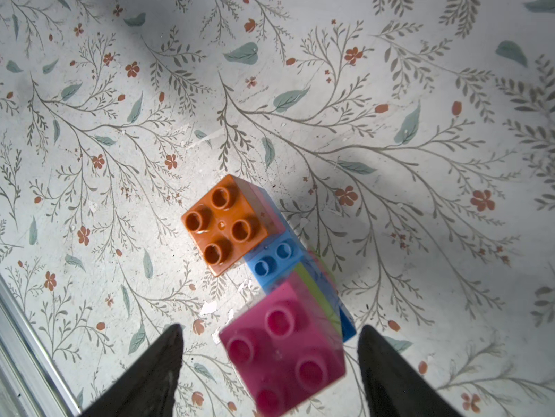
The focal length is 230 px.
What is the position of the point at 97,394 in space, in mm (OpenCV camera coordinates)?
(-178, 171, 228)

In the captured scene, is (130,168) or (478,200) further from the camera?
(130,168)

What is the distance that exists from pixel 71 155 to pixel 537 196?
0.411 meters

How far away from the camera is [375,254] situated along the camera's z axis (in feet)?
0.589

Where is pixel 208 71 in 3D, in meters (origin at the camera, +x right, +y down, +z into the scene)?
(-0.066, -0.120, 0.216)

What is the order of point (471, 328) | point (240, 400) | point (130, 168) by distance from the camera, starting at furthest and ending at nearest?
point (130, 168) → point (240, 400) → point (471, 328)

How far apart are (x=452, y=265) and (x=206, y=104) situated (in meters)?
0.234

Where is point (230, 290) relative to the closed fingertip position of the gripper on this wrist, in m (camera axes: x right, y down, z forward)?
(-0.039, 0.017, 0.107)

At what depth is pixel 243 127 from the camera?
0.206 m

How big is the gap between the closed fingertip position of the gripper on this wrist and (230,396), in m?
0.149

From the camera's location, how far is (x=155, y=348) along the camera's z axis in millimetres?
79

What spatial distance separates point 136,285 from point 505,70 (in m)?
0.342

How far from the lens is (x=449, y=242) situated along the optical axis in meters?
0.170

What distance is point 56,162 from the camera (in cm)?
25.2

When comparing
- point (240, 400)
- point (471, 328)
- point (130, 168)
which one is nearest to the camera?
point (471, 328)

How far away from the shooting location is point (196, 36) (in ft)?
0.722

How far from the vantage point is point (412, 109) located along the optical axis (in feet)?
0.583

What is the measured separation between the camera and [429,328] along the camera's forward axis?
0.170 metres

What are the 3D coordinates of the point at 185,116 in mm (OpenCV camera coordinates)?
(-88, -82, 219)

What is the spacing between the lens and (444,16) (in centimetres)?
17.5

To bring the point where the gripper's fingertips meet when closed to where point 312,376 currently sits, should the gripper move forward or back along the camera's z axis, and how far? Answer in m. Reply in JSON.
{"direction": "back", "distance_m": 0.025}

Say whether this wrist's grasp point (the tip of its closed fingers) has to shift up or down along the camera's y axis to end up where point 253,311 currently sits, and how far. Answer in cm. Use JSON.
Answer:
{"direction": "up", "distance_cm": 1.7}

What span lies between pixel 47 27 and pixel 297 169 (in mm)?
342

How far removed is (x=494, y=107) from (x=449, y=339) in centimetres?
15.5

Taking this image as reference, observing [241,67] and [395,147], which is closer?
[395,147]

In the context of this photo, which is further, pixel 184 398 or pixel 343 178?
pixel 184 398

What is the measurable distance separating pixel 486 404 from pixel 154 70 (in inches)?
14.57
